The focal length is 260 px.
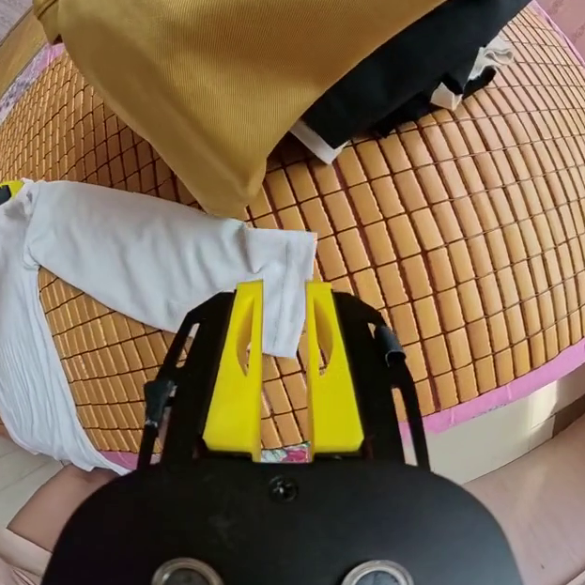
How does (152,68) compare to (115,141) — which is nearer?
(152,68)

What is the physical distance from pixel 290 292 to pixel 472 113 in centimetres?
28.3

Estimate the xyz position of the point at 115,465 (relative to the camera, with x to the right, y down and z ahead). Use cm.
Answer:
(-29.4, 29.3, 33.2)

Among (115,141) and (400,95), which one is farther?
(115,141)

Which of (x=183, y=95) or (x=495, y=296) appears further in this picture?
(x=495, y=296)

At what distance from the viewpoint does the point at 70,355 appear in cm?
30.4

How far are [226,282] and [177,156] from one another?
0.130m

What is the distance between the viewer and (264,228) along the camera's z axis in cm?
24.8

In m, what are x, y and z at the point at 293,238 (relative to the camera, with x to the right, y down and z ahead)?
(0.001, -0.050, 0.244)

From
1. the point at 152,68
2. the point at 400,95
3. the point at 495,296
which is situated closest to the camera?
the point at 152,68

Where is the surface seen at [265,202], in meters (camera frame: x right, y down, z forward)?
(-0.026, -0.088, 0.250)

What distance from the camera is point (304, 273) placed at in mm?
247

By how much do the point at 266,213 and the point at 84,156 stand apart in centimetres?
30.1

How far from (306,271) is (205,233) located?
10.8 centimetres

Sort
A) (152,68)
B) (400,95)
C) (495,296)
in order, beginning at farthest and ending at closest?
(495,296) > (400,95) > (152,68)

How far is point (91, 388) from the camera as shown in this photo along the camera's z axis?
0.993ft

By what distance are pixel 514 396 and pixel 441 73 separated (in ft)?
1.086

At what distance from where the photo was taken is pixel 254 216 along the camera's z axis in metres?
0.252

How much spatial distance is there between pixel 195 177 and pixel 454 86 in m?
0.221

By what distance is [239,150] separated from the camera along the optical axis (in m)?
0.134

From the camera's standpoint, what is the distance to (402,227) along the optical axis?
0.232 meters

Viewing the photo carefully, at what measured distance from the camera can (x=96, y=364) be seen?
0.295 meters

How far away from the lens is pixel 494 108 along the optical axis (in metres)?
0.207
